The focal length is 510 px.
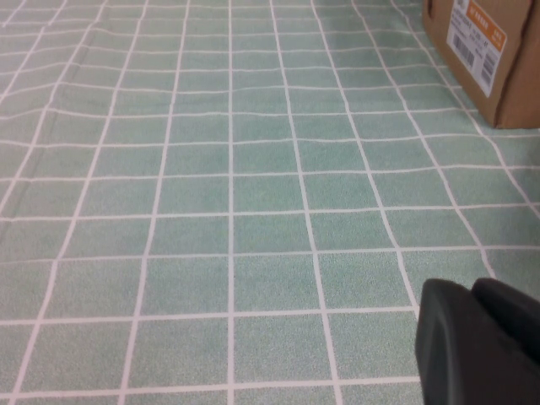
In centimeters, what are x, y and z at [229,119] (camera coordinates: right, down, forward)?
(-3.0, -7.1, 40.3)

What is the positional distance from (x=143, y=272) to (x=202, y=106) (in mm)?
182

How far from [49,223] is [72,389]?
0.388 feet

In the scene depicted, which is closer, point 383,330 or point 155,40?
point 383,330

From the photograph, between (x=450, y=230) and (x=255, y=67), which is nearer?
(x=450, y=230)

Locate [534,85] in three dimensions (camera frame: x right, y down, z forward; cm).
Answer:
(18.8, -8.7, 36.0)

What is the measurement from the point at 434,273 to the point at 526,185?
0.11 m

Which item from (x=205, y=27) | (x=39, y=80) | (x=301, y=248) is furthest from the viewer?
(x=205, y=27)

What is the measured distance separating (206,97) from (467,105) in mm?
215

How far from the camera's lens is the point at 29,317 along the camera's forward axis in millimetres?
259

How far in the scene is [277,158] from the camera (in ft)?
1.19

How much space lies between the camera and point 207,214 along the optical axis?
31.8 centimetres

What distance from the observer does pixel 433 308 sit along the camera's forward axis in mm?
104

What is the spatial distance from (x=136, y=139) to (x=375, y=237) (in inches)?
7.58

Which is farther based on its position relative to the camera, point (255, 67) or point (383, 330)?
point (255, 67)

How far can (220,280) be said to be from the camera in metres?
0.28

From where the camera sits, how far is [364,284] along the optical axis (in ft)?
0.90

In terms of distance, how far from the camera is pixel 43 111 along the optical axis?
40.9cm

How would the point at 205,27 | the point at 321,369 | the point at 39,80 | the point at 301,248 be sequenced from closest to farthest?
1. the point at 321,369
2. the point at 301,248
3. the point at 39,80
4. the point at 205,27

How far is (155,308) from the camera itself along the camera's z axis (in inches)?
10.36

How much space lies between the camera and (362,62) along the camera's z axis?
47.9 cm

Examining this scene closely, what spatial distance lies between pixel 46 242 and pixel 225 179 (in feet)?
0.38

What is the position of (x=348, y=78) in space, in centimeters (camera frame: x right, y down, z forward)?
(7.2, -11.7, 45.5)
